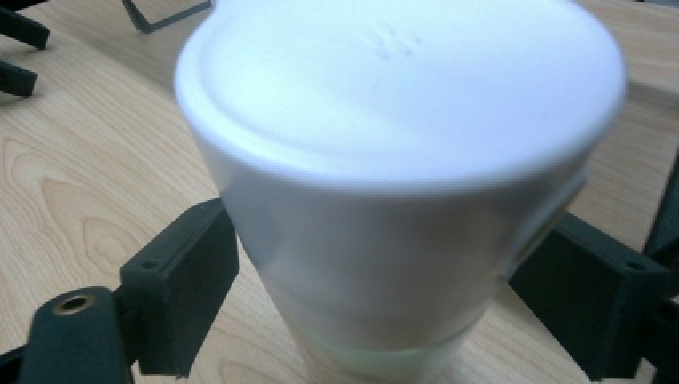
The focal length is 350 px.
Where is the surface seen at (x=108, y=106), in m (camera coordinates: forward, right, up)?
(0.281, -0.188, 0.070)

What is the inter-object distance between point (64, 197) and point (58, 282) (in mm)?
63

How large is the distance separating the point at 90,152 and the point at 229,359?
0.19m

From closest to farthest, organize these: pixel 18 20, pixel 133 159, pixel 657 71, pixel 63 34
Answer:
pixel 133 159 < pixel 657 71 < pixel 18 20 < pixel 63 34

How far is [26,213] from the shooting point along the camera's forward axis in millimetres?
212

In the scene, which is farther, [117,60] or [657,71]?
[117,60]

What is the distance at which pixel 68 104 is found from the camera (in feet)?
0.94

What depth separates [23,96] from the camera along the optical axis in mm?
294

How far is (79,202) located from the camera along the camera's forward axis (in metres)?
0.22

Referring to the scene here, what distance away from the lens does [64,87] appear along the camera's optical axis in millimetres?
304

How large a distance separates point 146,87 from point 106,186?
11.4 cm

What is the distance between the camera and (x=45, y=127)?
26.6 centimetres

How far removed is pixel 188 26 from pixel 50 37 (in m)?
0.15

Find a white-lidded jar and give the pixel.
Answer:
[391,175]

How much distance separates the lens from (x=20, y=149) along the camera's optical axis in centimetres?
25.0

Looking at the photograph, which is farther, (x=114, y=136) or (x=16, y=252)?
(x=114, y=136)

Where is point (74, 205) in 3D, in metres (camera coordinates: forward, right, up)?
(0.215, -0.165, -0.009)

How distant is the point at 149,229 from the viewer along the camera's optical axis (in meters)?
0.20
